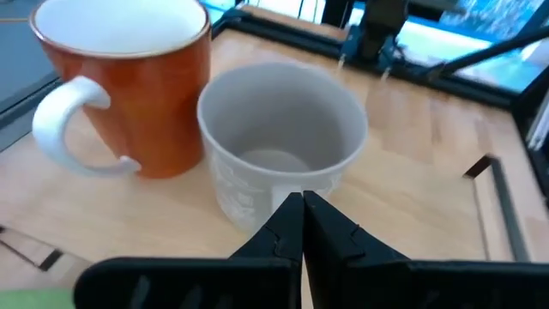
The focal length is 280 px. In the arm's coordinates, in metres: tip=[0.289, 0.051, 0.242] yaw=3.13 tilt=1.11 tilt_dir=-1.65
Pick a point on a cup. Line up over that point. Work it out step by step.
Cup: at (113, 59)
Where the gripper would land: (269, 295)
Offset right in the image ≈ -0.096 m
Offset up in the image ≈ 0.069 m
Image right, in the arm's axes = (cos(yaw), sin(yaw)) = (cos(3.13), sin(3.13)) = (-1.000, 0.012)
Image up, in the arm's axes = (-sin(yaw), cos(yaw)) = (-0.012, -1.000)
Move = offset right × image right + offset up × image up = -0.096 × (-1.000, 0.012) + 0.069 × (-0.012, -1.000) = (0.095, -0.070) m
Goal = tip + move = (0.289, 0.051) + (0.095, -0.070) = (0.384, -0.019) m
Length of the move = √(0.095² + (-0.070)²) = 0.118 m
Lined up before moving (within 0.02 m)? 0.118 ≥ 0.02, so no
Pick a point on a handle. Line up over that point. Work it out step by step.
Handle: at (81, 91)
Where the gripper would land: (269, 295)
Offset right in the image ≈ -0.111 m
Offset up in the image ≈ 0.059 m
Image right, in the arm's axes = (cos(yaw), sin(yaw)) = (cos(3.13), sin(3.13)) = (-1.000, 0.012)
Image up, in the arm's axes = (-sin(yaw), cos(yaw)) = (-0.012, -1.000)
Move = offset right × image right + offset up × image up = -0.111 × (-1.000, 0.012) + 0.059 × (-0.012, -1.000) = (0.110, -0.060) m
Goal = tip + move = (0.289, 0.051) + (0.110, -0.060) = (0.399, -0.009) m
Length of the move = √(0.110² + (-0.060)²) = 0.125 m
Lined up before moving (within 0.02 m)? 0.125 ≥ 0.02, so no
